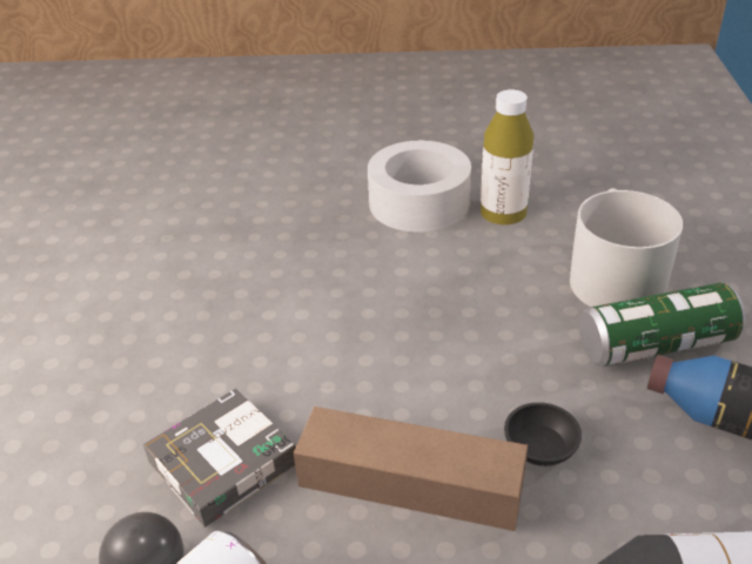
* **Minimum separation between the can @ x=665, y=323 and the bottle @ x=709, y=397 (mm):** 15
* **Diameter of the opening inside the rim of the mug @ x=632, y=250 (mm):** 90
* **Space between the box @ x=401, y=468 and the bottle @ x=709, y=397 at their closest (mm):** 130
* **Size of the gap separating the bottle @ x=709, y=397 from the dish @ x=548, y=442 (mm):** 69
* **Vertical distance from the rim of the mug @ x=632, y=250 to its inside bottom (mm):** 78
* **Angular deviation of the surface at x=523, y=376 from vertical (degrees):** 90
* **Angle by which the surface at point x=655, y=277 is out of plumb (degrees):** 1
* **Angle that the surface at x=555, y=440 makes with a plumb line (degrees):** 89
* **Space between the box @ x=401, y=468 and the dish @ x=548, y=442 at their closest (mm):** 7
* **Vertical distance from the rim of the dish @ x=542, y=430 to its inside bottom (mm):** 16
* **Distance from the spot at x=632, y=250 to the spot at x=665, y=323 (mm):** 72
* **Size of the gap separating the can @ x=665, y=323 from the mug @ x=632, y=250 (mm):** 16
